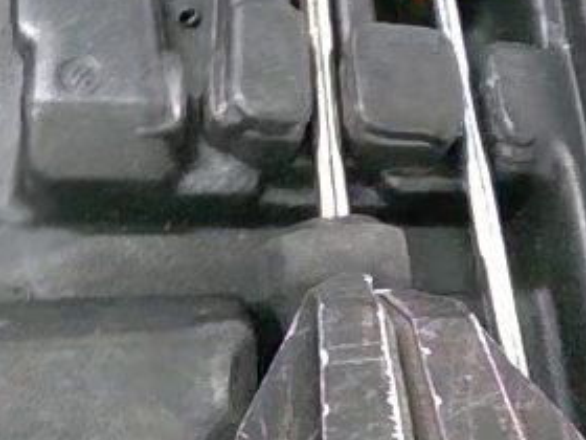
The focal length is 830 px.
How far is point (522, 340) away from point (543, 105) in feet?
0.12

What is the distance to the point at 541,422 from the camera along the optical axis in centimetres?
6.9

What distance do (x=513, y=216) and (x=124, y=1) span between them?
6.7 cm

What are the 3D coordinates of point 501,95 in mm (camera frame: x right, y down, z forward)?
(32, -19, 129)

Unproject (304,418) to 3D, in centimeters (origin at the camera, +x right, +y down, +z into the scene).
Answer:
(0.1, 1.7, 7.1)

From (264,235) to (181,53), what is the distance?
0.03 metres

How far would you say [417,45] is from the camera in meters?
0.13

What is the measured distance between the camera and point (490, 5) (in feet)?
0.47

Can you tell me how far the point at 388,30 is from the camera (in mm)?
130

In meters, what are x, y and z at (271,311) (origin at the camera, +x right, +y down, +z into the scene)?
(-0.003, 0.011, 0.105)

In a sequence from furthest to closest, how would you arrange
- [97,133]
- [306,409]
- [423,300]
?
1. [97,133]
2. [423,300]
3. [306,409]

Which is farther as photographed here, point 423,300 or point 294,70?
point 294,70

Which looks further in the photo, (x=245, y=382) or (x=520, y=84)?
(x=520, y=84)

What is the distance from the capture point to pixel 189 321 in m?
0.11

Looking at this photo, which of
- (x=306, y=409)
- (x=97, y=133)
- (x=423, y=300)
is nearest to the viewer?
(x=306, y=409)

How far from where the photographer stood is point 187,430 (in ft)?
0.33

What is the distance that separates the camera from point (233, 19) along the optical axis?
12.6cm

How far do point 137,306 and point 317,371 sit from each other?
4.1 centimetres

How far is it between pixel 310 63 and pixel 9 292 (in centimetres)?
5.6

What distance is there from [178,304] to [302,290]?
0.064 ft

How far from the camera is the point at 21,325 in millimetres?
107

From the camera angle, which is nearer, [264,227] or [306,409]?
[306,409]

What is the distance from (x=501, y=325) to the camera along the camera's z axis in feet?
0.39
